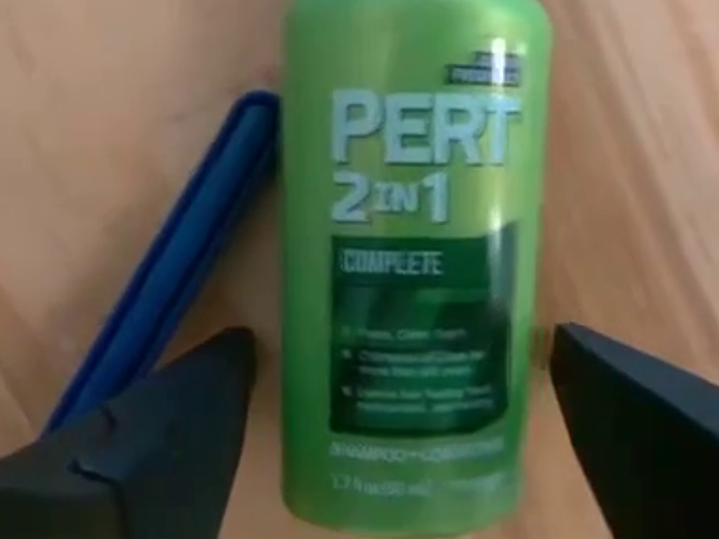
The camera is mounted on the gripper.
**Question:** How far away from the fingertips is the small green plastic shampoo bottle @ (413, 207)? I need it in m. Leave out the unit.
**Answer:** 0.040

